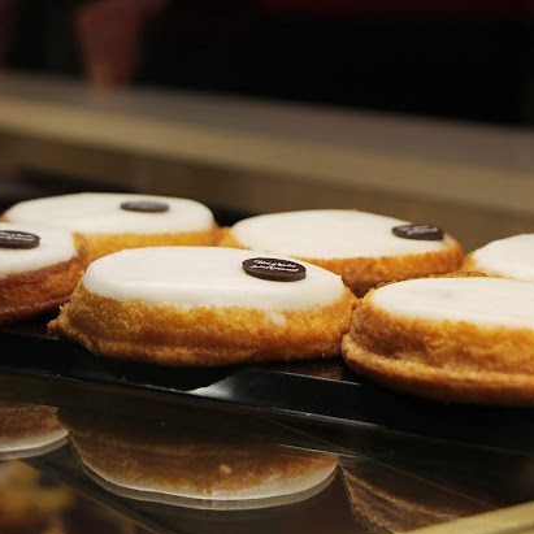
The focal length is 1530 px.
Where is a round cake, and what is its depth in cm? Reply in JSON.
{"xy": [205, 307], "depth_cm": 41.8}
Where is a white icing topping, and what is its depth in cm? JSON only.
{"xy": [496, 303], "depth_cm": 40.5}
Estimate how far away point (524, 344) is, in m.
0.387
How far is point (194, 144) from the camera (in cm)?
83.7
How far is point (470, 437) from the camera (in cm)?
38.1
